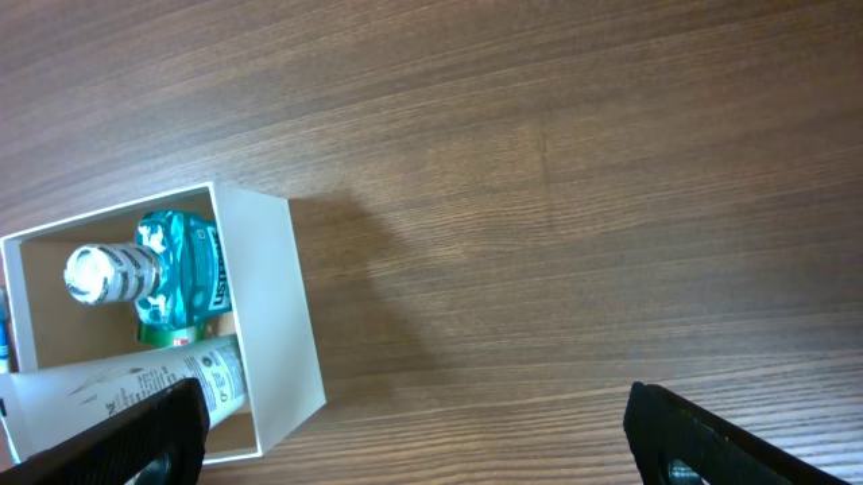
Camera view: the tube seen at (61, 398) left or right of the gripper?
left
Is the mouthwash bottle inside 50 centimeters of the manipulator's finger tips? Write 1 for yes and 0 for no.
1
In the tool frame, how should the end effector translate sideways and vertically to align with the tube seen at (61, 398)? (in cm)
17.4 to the left, 8.2 down
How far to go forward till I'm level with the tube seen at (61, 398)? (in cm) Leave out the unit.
8.3
